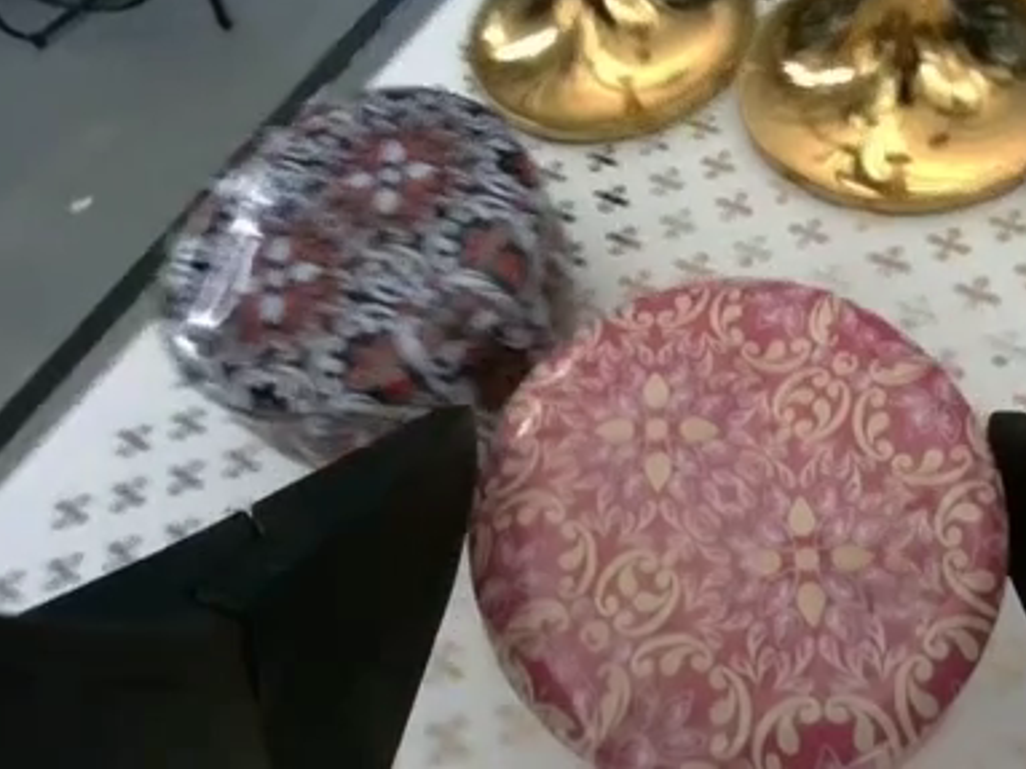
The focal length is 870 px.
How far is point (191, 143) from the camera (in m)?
1.658
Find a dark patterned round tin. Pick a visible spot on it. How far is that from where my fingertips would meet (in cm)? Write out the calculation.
Where the fingertips would meet: pixel (726, 447), depth ≈ 11.0 cm
Dark patterned round tin: pixel (365, 290), depth ≈ 12.4 cm
Ahead = object depth - fingertip depth = 12.4 - 11.0 = 1.4 cm
Right of the fingertips ≈ -5.0 cm
Down from the fingertips ≈ -2.0 cm
Straight-line distance = √(ahead² + right² + down²) = √(1.4² + (-5.0)² + (-2.0)²) = 5.6 cm
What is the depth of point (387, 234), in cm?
12.8
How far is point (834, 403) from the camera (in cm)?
8.5
